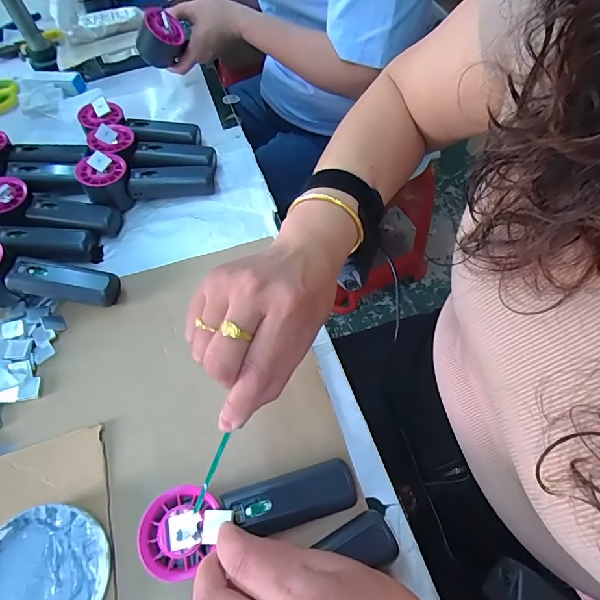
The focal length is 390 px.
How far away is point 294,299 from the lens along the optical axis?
22.5 centimetres

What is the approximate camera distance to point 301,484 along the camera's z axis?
1.000ft

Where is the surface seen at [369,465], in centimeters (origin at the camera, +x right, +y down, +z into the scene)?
(6.0, 14.3, 33.8)

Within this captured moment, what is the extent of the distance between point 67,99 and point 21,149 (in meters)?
0.172

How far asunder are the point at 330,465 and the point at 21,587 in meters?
0.248

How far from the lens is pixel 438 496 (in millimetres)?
377

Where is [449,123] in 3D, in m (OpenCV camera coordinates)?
(0.120, -0.142, 0.317)

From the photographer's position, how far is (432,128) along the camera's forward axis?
0.333m

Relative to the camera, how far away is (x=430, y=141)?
367mm

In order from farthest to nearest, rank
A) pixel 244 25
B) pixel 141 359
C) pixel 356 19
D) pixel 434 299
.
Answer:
pixel 434 299 > pixel 244 25 > pixel 356 19 > pixel 141 359

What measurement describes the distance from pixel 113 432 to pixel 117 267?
0.193 meters

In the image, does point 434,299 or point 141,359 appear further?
point 434,299

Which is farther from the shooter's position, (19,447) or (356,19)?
(356,19)

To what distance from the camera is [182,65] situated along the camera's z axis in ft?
1.956

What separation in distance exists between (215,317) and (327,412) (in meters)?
0.170

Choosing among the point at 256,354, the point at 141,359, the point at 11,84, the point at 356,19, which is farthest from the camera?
the point at 11,84

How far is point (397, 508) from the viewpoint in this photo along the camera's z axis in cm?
32.0

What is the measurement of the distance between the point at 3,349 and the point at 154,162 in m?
0.275

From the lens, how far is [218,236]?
0.476 meters

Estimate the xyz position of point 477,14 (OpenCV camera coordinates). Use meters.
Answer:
(0.118, -0.190, 0.261)

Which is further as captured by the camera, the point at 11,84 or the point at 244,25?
the point at 11,84

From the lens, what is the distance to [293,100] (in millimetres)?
723

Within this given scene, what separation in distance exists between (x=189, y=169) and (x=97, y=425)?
0.315 meters
